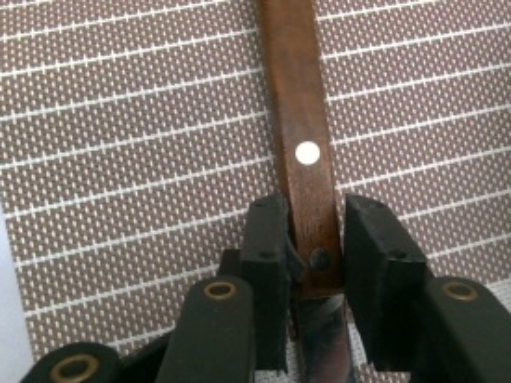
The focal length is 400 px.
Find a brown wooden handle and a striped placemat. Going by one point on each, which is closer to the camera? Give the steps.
Brown wooden handle: pixel (290, 47), depth ≈ 10.2 cm
Striped placemat: pixel (471, 82), depth ≈ 12.5 cm
Compare the depths: 10.2 < 12.5
Closer: brown wooden handle
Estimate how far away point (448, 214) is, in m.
0.12
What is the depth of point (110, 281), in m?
0.11
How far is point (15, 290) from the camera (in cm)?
10.4
